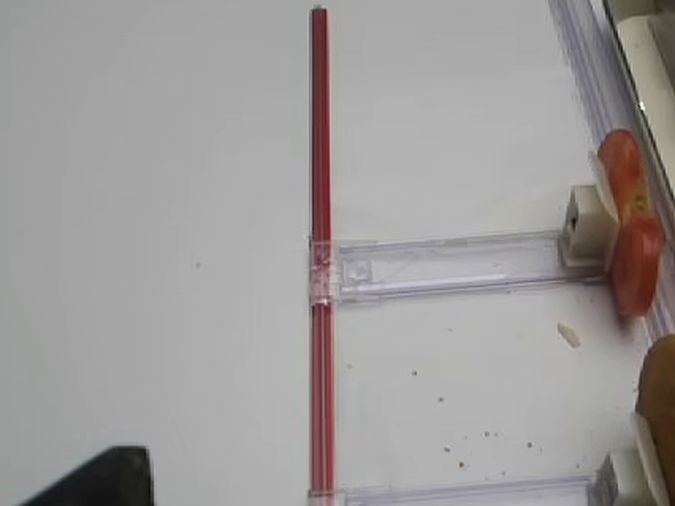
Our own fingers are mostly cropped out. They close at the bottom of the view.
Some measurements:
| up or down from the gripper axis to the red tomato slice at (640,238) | down |
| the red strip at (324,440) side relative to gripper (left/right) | left |
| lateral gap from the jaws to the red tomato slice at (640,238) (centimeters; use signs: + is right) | +9.9 |
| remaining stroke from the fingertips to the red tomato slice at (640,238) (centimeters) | 22.7 |
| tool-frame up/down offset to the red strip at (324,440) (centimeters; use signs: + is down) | +11.0 |
